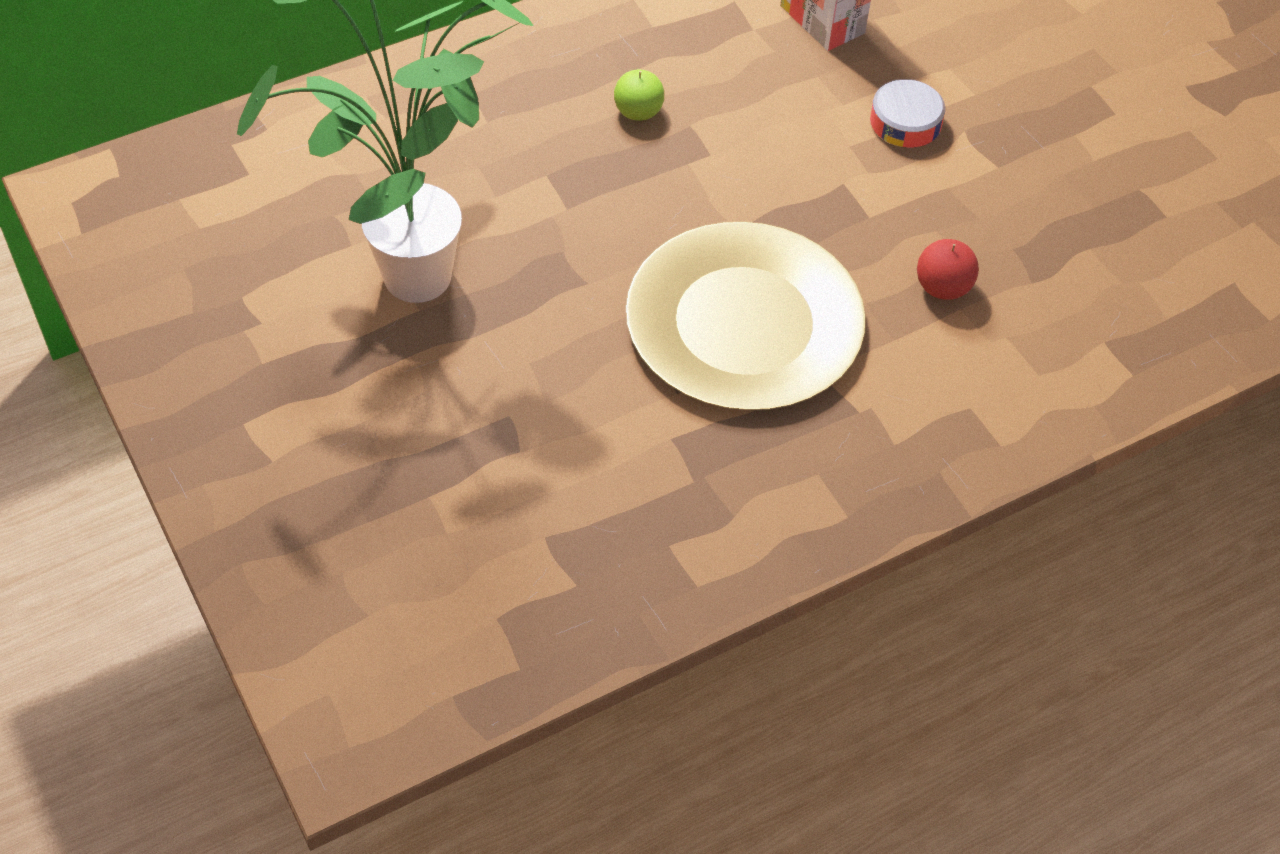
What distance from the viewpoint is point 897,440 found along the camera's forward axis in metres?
1.86

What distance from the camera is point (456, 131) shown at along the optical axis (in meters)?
2.10

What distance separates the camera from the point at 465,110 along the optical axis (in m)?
1.74

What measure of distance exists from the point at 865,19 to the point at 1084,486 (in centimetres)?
83.1

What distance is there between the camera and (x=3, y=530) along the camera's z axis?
2541 millimetres

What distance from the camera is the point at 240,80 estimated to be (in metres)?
2.48

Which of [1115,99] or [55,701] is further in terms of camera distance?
[55,701]

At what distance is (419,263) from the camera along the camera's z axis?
1.88 m

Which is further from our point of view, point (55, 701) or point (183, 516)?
point (55, 701)

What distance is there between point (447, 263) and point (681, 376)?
278 mm

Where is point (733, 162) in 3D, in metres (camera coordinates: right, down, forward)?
(0.109, -0.308, 2.084)

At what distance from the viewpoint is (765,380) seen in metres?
1.89

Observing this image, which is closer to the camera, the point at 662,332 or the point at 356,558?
the point at 356,558

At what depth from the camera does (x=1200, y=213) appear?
206.2 cm

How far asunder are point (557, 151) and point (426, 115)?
13.45 inches

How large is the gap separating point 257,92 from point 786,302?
624 millimetres

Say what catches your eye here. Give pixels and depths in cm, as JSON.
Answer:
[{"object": "plate", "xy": [745, 315], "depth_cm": 194.9}]

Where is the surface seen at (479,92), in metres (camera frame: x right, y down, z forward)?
(-0.191, -0.399, 2.136)
